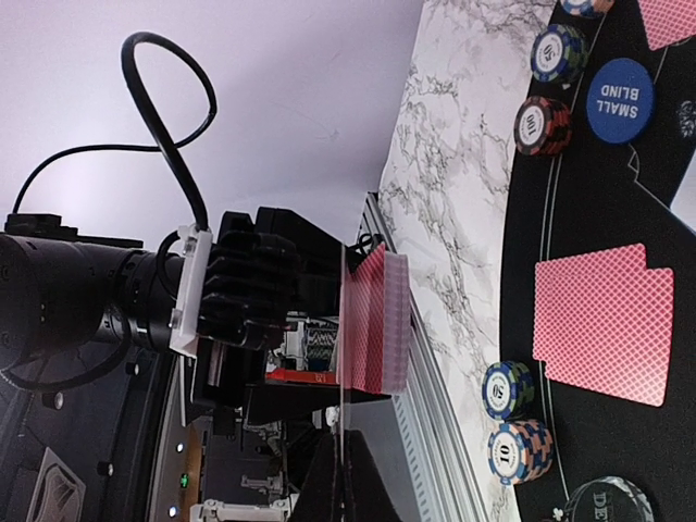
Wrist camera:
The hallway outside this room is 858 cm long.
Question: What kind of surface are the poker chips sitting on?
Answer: They are on a black poker mat with white lines, which lies on a white marble-patterned surface.

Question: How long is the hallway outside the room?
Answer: The hallway is 858 cm long.

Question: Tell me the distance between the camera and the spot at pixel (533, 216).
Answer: Close to 22.9 centimeters.

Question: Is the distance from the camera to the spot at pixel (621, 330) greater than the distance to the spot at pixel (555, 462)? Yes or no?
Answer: no

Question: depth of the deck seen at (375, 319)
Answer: Estimated at 16.1 centimeters.

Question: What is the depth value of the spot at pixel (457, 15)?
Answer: Approximately 34.1 centimeters.

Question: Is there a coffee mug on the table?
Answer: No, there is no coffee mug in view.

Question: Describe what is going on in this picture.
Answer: A black robotic gripper holds a stack of red-backed playing cards beside a marble-patterned table. On the table is a black poker mat with face-down cards, stacks of chips and round markers. Cables and other equipment can be seen on the left.

